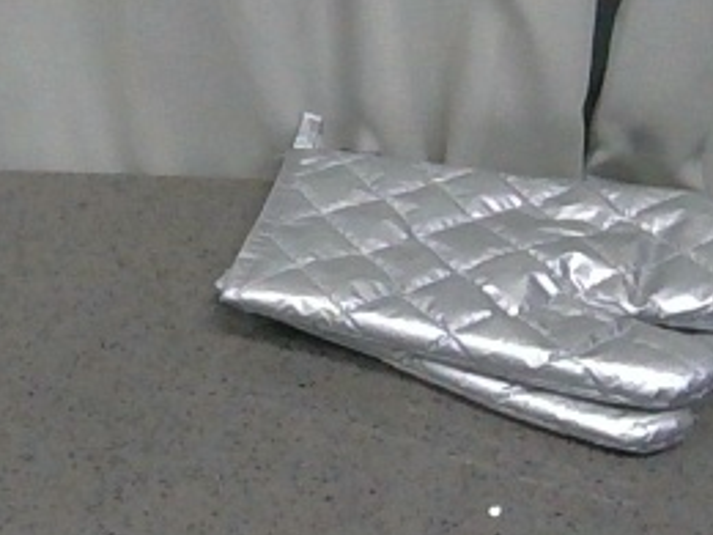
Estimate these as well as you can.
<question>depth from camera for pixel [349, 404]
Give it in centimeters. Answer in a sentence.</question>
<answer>Its depth is about 50 centimeters.</answer>
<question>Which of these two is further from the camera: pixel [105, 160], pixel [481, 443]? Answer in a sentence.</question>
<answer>That would be pixel [105, 160].</answer>
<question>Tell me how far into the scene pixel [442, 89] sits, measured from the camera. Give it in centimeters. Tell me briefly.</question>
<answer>Estimated at 64 centimeters.</answer>
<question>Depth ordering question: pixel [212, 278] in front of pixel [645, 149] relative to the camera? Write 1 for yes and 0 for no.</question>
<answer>1</answer>
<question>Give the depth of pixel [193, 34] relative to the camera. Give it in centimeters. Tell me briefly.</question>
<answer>Estimated at 60 centimeters.</answer>
